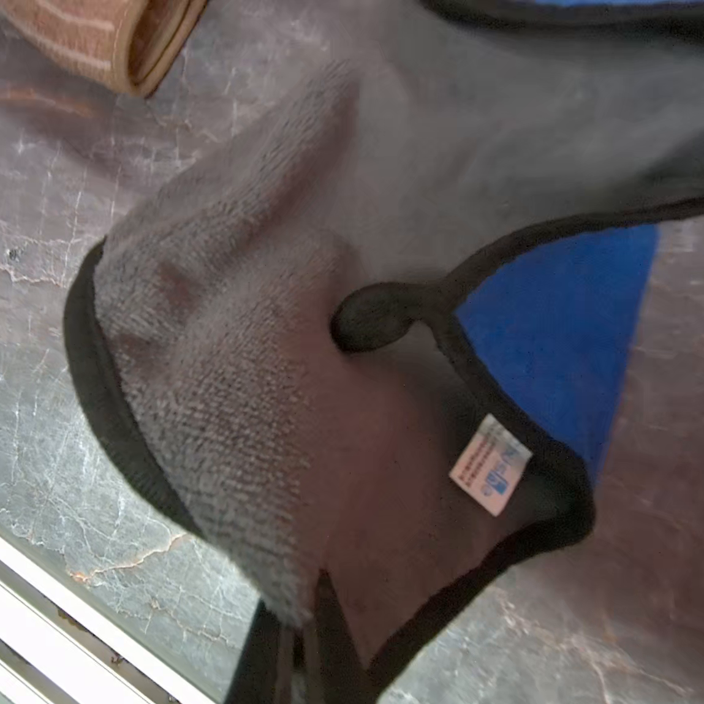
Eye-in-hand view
From the viewpoint of the camera, is the cloth at (620, 113) to the right or left of the white tag?

right

With respect to the picture, does the cloth at (620, 113) head down or up to reach the white tag?

down

